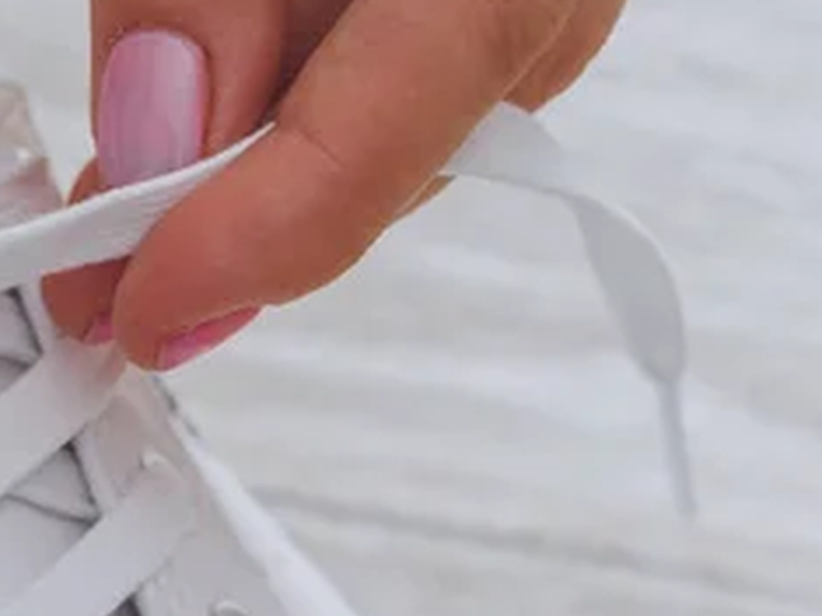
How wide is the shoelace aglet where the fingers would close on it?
It's about 0.1 inches across.
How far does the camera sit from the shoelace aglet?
The shoelace aglet sits about 15.8 inches away.
